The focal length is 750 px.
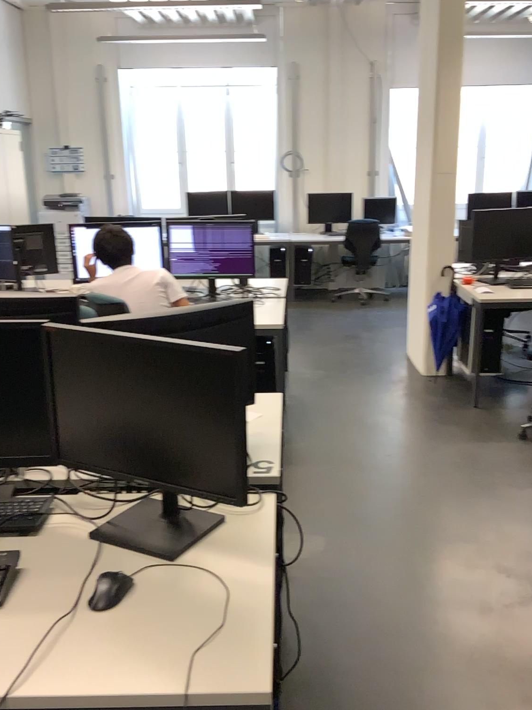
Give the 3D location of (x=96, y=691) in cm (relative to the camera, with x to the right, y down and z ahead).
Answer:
(-29, 58, 128)

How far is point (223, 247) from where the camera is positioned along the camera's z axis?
4763 mm

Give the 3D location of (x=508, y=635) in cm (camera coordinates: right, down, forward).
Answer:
(83, 96, 253)

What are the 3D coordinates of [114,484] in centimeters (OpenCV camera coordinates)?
(-40, 34, 201)

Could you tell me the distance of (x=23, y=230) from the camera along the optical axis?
4791 millimetres

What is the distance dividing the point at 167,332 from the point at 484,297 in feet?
11.3

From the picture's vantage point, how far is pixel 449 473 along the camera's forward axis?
3.90 meters

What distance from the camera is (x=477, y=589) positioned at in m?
2.82

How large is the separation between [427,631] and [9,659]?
1638 millimetres

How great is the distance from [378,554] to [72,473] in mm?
1532

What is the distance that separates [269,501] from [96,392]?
0.56 m

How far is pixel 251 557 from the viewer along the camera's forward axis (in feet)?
5.54

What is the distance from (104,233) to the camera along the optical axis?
14.4ft

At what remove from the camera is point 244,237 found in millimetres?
4800

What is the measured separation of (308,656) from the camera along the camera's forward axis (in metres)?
2.45

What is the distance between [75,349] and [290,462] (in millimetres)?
2351

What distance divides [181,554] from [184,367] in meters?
0.43

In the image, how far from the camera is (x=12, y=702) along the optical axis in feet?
4.17
